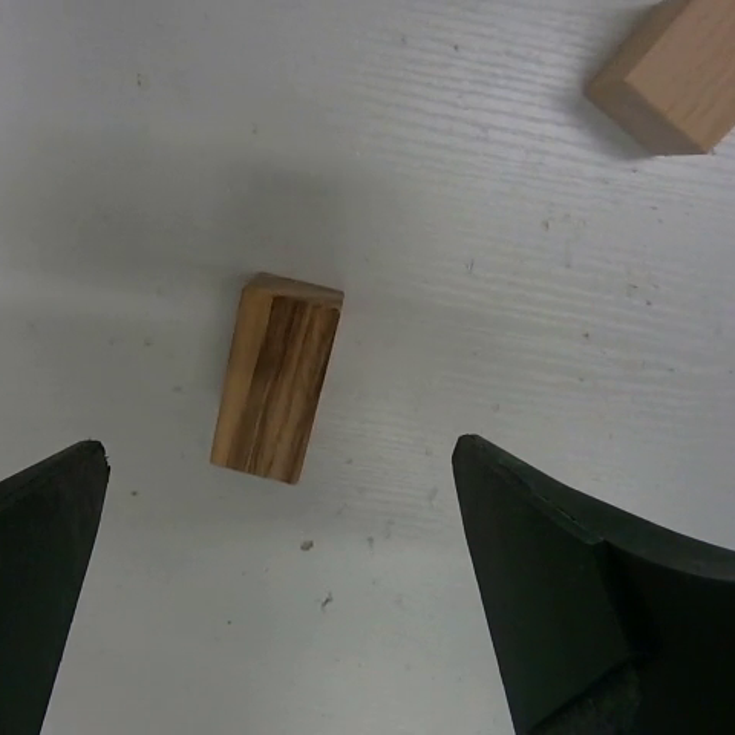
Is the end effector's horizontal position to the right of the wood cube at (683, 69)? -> No.
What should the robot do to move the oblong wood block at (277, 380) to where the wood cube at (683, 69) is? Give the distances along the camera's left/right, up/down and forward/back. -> Right 3.9 inches; up 3.0 inches; back 1.6 inches.
